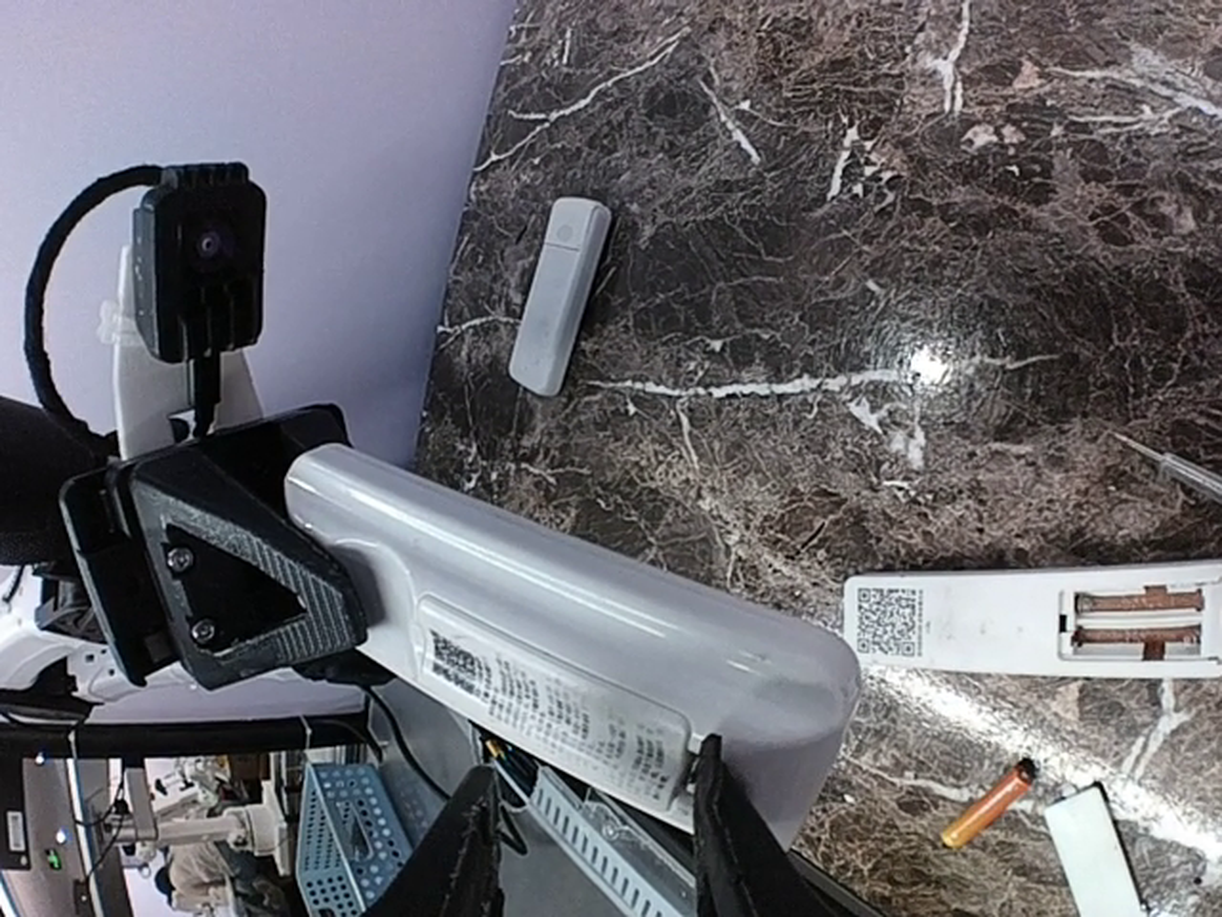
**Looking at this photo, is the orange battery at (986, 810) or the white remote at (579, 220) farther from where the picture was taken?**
The white remote

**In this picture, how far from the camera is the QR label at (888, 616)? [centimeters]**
Approx. 22.4 cm

